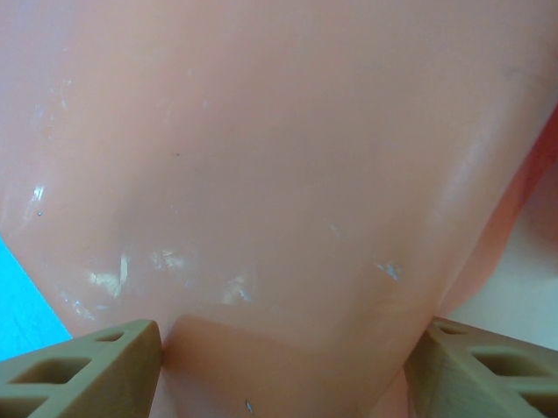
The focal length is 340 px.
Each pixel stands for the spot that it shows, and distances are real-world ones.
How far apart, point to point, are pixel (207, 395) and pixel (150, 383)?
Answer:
It's about 1.5 cm.
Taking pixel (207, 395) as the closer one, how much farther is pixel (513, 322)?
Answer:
2.0 cm more distance.
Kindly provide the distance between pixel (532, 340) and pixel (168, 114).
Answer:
roughly 13.2 cm
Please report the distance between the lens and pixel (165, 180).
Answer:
10.1 cm from the camera.
